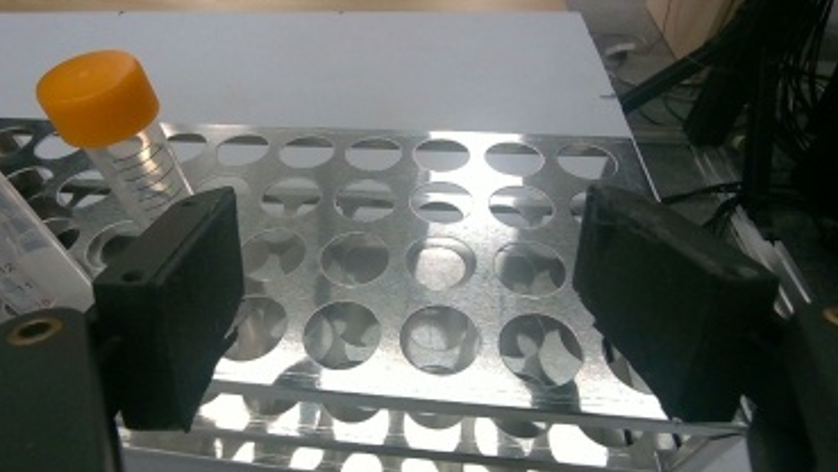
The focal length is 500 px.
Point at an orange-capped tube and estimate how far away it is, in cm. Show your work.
Pixel: (96, 91)
Edges: (90, 154), (158, 108)
Size in the image = sqrt((158 - 90)**2 + (154 - 108)**2) = 82 px
Physical size ~ 1.7 cm
Distance = focal length * physical size / size in the image = 500 * 1.7 / 82 = 10.4 cm
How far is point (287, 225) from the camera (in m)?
0.145
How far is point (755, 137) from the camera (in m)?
1.146
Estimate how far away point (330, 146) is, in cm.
17.5
